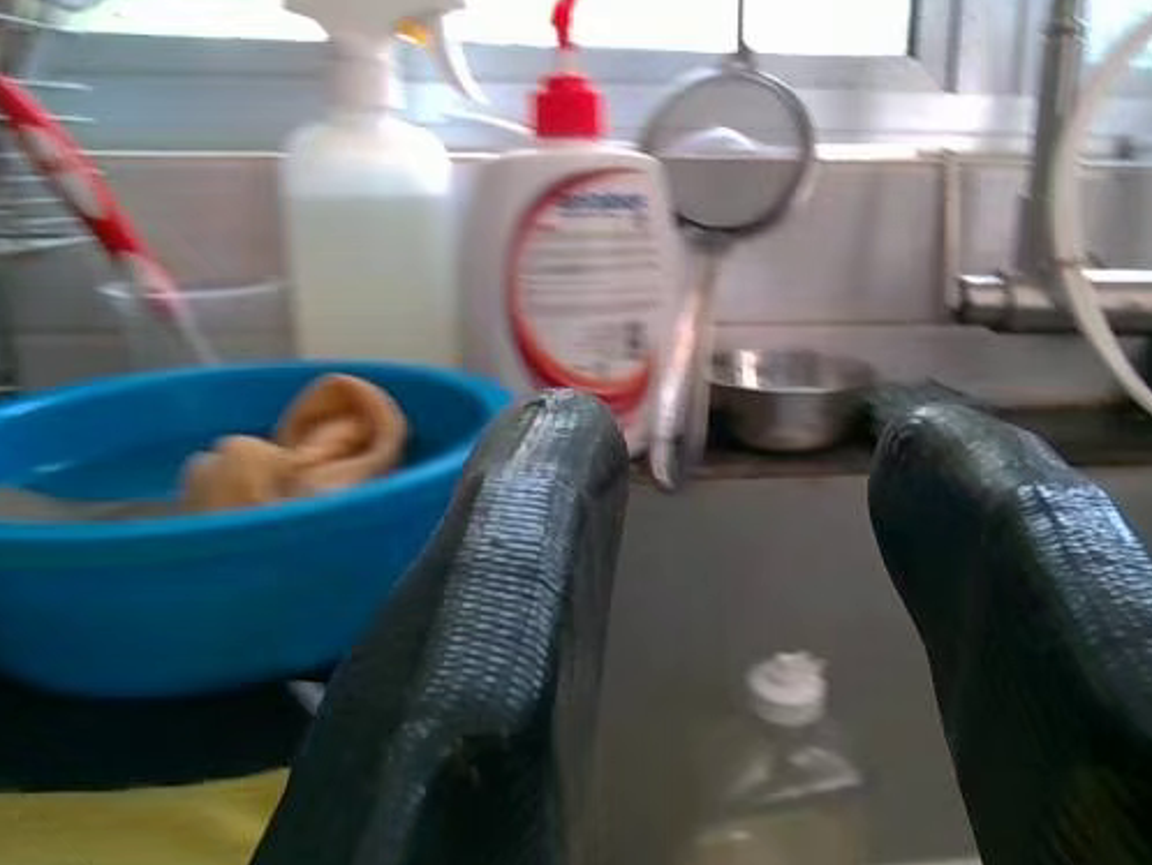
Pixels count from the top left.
Prompt: The steel bowl at <789, 398> width?
a: 7 cm
b: 27 cm
c: 13 cm
d: 53 cm
Response: a

Prompt: Find the distance between the bottle at <570, 225> and the camera.
a: 37 cm
b: 129 cm
c: 70 cm
d: 241 cm
Response: a

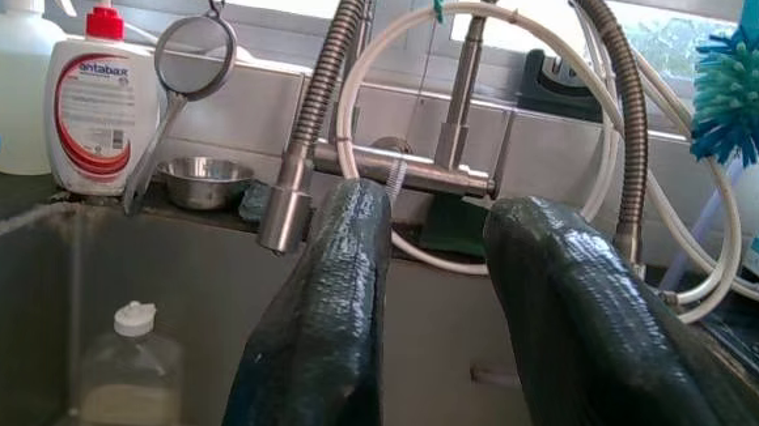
Prompt: The small steel bowl width?
a: 7 cm
b: 26 cm
c: 14 cm
d: 50 cm
Response: a

Prompt: Find the distance between the small steel bowl and the camera.
a: 30 cm
b: 68 cm
c: 101 cm
d: 45 cm
Response: d

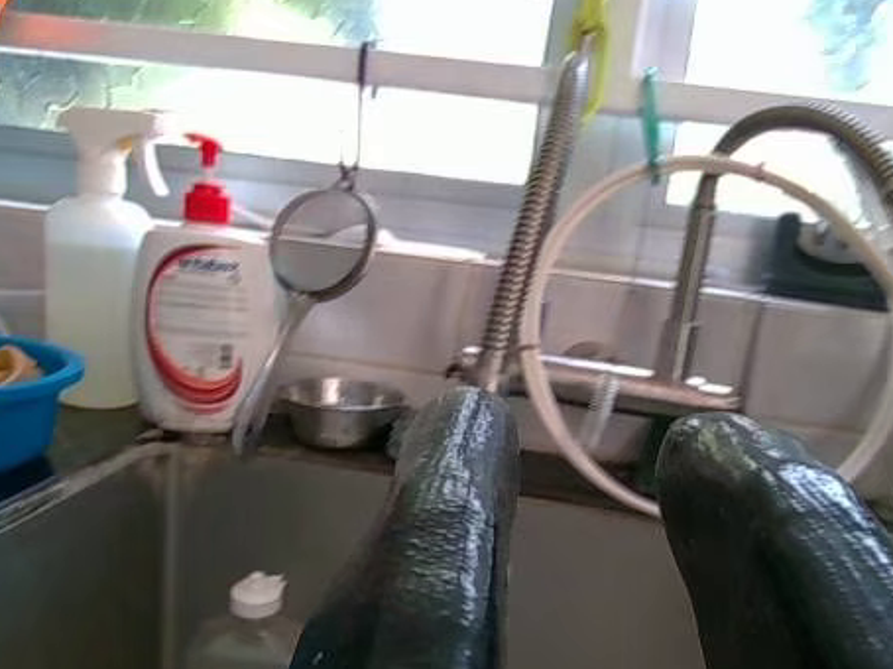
Prompt: Find the distance between the bottle at <238, 654> and the camera.
a: 88 cm
b: 46 cm
Response: b

